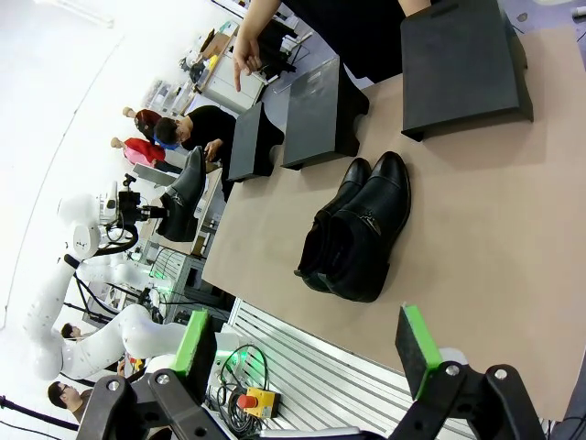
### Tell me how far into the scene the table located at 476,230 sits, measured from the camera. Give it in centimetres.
Looks like 41.4cm.

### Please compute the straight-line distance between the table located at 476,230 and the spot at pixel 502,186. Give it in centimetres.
I get 7.3cm.

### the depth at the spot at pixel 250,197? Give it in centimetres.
It's about 110.5cm away.

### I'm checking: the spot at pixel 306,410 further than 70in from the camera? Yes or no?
no

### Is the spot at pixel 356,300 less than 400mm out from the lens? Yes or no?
no

